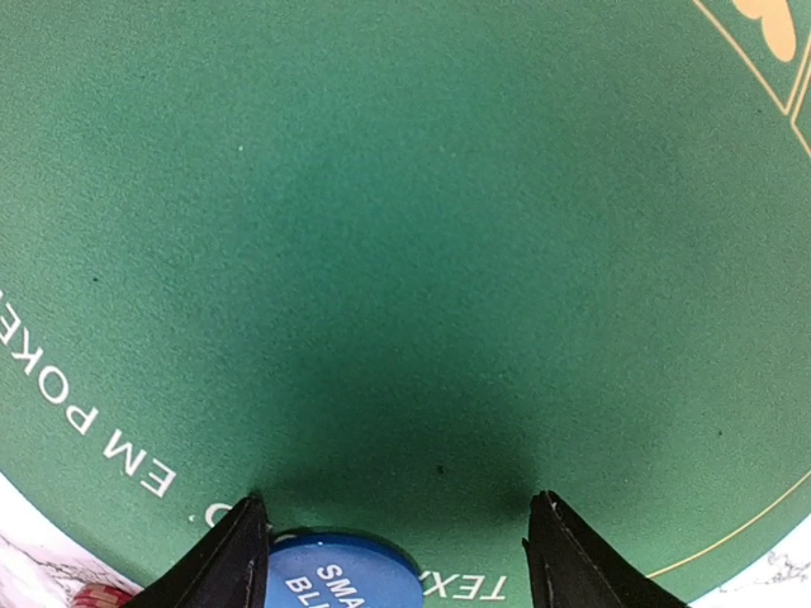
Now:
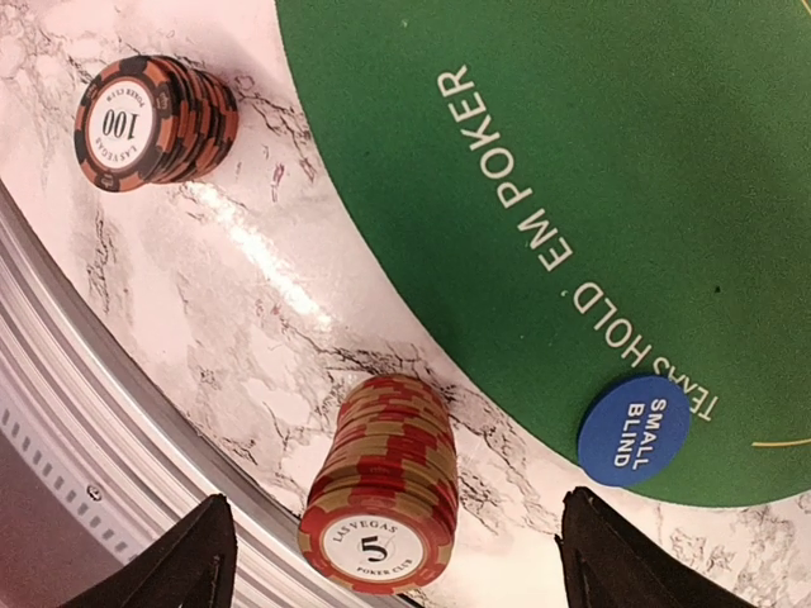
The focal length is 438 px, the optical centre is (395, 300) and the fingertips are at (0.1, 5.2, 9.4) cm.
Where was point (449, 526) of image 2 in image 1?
out of view
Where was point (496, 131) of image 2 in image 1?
[37, 346]
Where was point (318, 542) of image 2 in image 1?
out of view
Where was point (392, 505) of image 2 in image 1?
out of view
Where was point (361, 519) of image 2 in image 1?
out of view
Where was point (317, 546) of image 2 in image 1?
out of view
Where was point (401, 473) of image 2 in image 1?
out of view
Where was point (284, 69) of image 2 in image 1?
out of view
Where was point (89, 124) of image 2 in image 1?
out of view
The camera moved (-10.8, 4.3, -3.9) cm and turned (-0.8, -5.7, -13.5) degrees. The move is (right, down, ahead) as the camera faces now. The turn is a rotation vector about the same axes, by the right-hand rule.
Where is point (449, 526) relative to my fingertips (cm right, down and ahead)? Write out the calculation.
Same point in image 1: out of view, so can't triangulate
Depth by eye ~ 9.7 cm
Right of the camera ~ 1.3 cm
Down from the camera ~ 5.6 cm
Offset = (right, down, depth) - fingertips = (1.3, 5.6, 9.7) - (0.1, 5.2, 9.4) = (1.2, 0.4, 0.3) cm
Is that point where the fingertips would close? yes
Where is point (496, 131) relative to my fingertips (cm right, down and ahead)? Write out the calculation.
Same point in image 1: (37, 346)
Lens distortion: too large to triangulate
Depth by eye ~ 12.6 cm
Right of the camera ~ 3.1 cm
Down from the camera ~ -5.2 cm
Offset = (right, down, depth) - fingertips = (3.1, -5.2, 12.6) - (0.1, 5.2, 9.4) = (3.0, -10.4, 3.2) cm
Is that point where the fingertips would close? no
